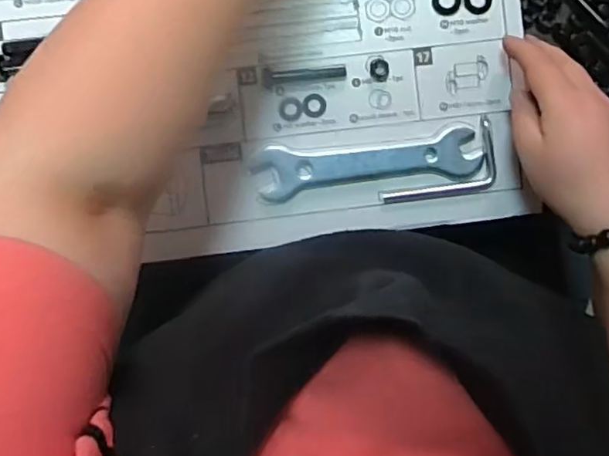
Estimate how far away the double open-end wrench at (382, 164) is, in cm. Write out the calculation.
Edge pixels: (251, 172), (485, 145)
Actual size across the line of sight ≈ 15.7 cm
Size in pixels = √((485 − 251)² + (172 − 145)²) = 236 px
Focal length ≈ 600 px
Distance = focal length × actual size ÷ size in pixels = 600 × 15.7 ÷ 236 = 39.9 cm
